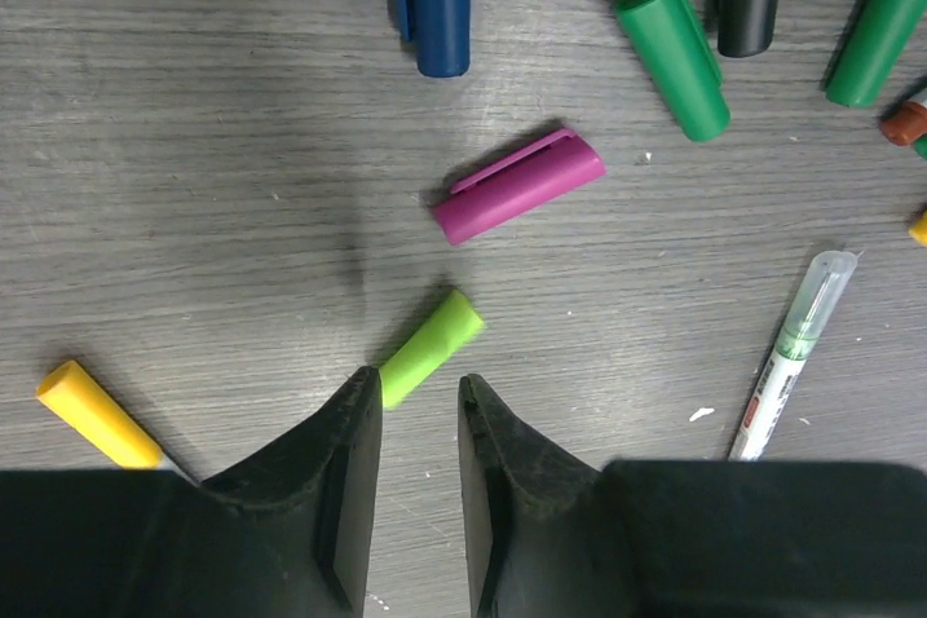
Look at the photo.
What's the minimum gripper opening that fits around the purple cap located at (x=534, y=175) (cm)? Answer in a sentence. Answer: The span of the purple cap located at (x=534, y=175) from edge to edge is 1.4 centimeters.
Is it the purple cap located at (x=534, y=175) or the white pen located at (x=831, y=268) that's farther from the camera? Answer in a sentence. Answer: Between the purple cap located at (x=534, y=175) and the white pen located at (x=831, y=268), the more distant from the lens is the white pen.
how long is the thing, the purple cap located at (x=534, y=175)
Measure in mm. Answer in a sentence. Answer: At full length, the purple cap located at (x=534, y=175) measures close to 39 millimeters.
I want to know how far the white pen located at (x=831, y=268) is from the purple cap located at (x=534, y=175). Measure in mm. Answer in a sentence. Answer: Measured in 3D, the distance from the white pen located at (x=831, y=268) to the purple cap located at (x=534, y=175) is 121 millimeters.
